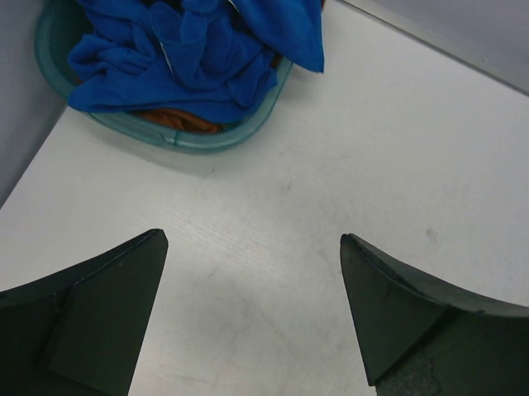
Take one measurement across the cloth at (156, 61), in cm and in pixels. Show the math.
Real size ≈ 20.0 cm
Edge pixels: (69, 61), (270, 61)
Size in the image = 270 - 69 = 201 px
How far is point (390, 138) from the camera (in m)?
0.438
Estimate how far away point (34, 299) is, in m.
0.071
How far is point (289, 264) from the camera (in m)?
0.389
